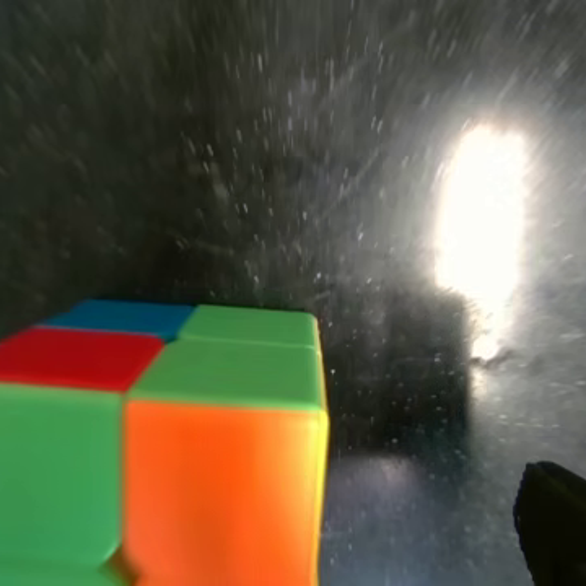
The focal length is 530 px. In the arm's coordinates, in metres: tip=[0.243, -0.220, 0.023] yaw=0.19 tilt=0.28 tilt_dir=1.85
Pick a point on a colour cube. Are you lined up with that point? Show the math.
Colour cube: pixel (140, 456)
Going straight down, the gripper lands at: (277, 461)
Gap right in the picture: about -0.016 m
Gap up in the picture: about 0.017 m
Picture right, in the arm's axes = (cos(yaw), sin(yaw)) = (cos(0.19), sin(0.19)) = (0.982, 0.189)
Picture up, in the arm's axes = (-sin(yaw), cos(yaw)) = (-0.189, 0.982)
Move = gap right * picture right + gap up * picture up = -0.016 * (0.982, 0.189) + 0.017 * (-0.189, 0.982) = (-0.019, 0.014) m
Target = tip + move = (0.243, -0.220) + (-0.019, 0.014) = (0.224, -0.206) m
Length of the move = sqrt((-0.019)^2 + 0.014^2) = 0.024 m
Lined up (within 0.02 m)? 0.024 >= 0.02, so no
